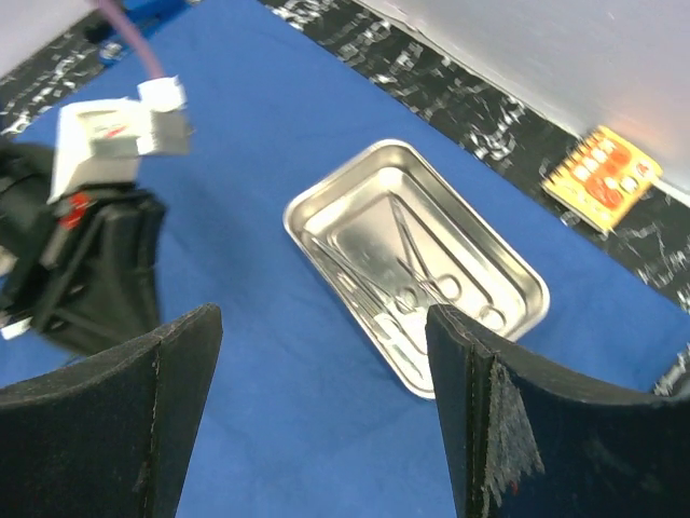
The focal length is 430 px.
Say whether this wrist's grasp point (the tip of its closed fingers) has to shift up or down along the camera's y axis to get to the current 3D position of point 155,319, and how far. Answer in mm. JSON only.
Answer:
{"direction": "down", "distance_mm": 21}

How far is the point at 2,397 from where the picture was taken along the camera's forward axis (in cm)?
6.7

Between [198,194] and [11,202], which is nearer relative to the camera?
[11,202]

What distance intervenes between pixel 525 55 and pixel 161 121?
1.393ft

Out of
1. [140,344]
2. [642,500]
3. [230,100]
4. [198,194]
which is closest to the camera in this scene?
[642,500]

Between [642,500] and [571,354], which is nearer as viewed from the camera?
[642,500]

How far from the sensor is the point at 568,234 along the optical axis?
0.44 meters

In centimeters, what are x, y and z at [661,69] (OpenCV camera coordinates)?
(29.4, -18.0, 39.0)

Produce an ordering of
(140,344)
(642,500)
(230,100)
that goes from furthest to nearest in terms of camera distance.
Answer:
(230,100) → (140,344) → (642,500)

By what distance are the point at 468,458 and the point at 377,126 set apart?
460 millimetres

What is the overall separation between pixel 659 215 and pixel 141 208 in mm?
494

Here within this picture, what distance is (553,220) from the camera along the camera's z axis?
0.45 metres

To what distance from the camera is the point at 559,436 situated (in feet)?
0.20

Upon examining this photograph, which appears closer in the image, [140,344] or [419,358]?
[140,344]

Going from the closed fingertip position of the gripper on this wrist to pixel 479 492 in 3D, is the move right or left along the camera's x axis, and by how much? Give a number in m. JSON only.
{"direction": "right", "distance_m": 0.038}

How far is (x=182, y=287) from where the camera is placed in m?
0.46

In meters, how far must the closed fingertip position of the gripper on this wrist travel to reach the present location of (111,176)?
0.18

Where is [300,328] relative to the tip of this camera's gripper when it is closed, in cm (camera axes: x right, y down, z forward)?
(-3.8, 5.0, 28.5)

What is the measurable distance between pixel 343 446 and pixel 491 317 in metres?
0.19

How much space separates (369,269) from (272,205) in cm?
13.6

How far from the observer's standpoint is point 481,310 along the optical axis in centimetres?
42.4

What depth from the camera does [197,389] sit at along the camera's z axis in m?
0.12

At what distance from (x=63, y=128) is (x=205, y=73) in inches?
15.44

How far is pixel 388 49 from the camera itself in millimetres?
558

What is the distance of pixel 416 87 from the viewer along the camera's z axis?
0.53 m

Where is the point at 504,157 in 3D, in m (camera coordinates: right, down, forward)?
(0.182, -0.122, 0.486)

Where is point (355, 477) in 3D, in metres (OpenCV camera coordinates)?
(0.009, 0.194, 0.381)
